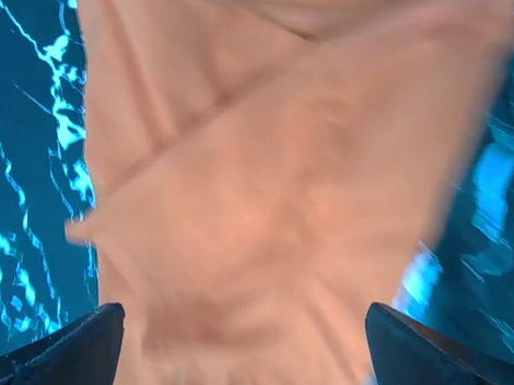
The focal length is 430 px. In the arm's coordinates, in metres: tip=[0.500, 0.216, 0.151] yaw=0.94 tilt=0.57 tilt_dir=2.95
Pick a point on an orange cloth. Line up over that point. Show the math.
Orange cloth: at (281, 137)
Going straight down, the gripper lands at: (300, 216)
Gap right in the image ≈ -0.012 m
Gap up in the image ≈ 0.048 m
Image right, in the arm's axes = (cos(yaw), sin(yaw)) = (cos(0.94), sin(0.94)) = (0.590, 0.808)
Image up, in the arm's axes = (-sin(yaw), cos(yaw)) = (-0.808, 0.590)
Move = gap right × image right + gap up × image up = -0.012 × (0.590, 0.808) + 0.048 × (-0.808, 0.590) = (-0.046, 0.019) m
Target = tip + move = (0.500, 0.216) + (-0.046, 0.019) = (0.454, 0.235) m
Length of the move = √((-0.046)² + 0.019²) = 0.050 m
Already lined up (within 0.02 m)? 0.050 ≥ 0.02, so no
